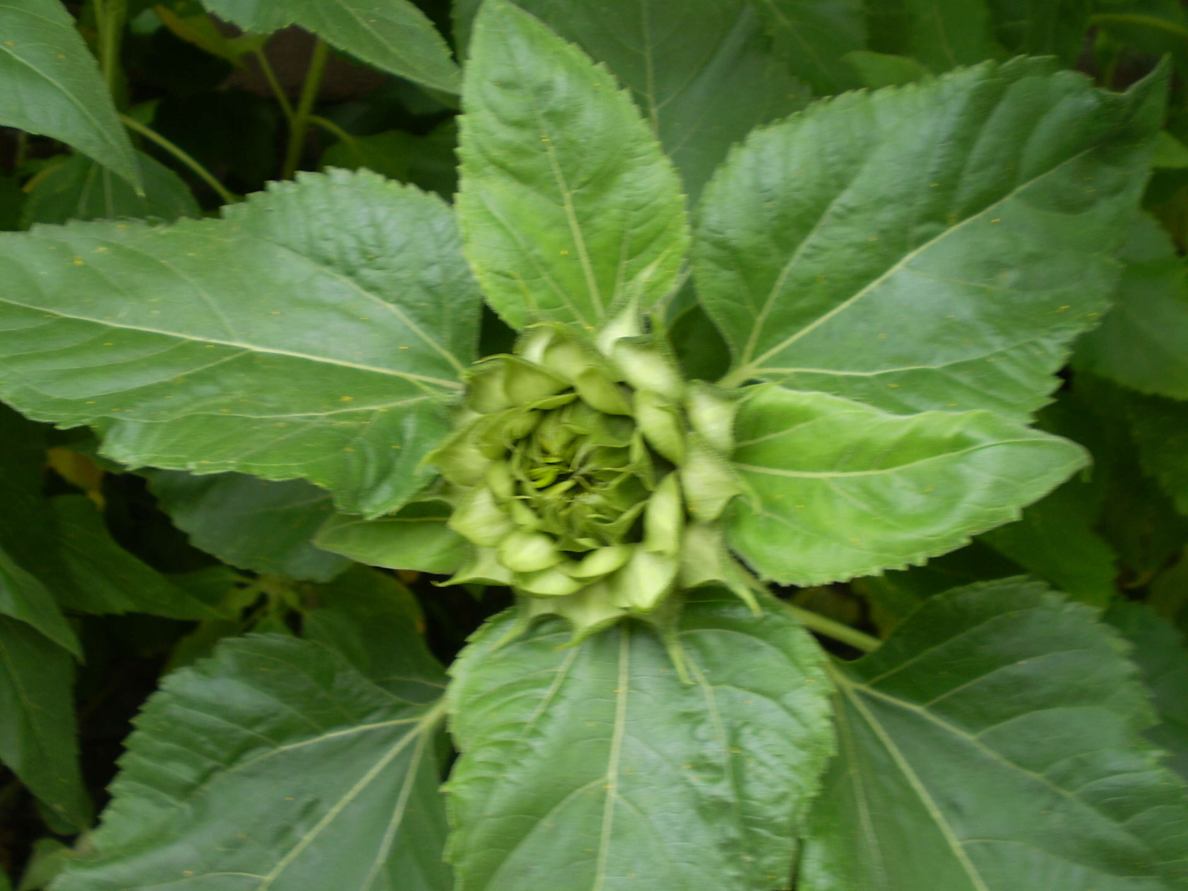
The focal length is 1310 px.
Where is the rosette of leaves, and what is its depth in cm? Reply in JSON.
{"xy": [593, 475], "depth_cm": 33.8}
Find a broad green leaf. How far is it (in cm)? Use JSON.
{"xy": [925, 238], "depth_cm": 37.0}
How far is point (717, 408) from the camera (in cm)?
33.5
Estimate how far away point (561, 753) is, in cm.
34.3
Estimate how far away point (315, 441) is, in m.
0.35
